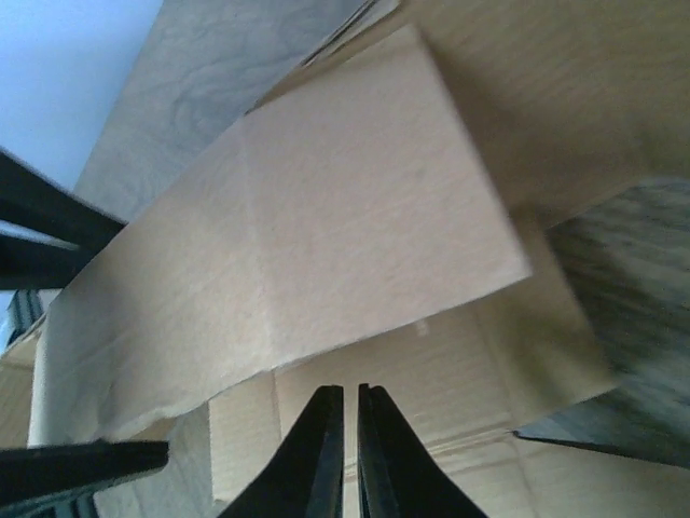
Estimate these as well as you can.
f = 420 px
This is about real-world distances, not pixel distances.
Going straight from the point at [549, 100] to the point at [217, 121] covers 28.9 centimetres.
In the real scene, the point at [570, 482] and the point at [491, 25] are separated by 12.0 centimetres, point to point.
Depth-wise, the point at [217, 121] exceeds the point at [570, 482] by 21.8 centimetres.
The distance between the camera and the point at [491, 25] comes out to 8.2 centimetres.
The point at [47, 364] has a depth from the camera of 13.2 centimetres.
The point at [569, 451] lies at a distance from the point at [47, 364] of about 16.1 centimetres.
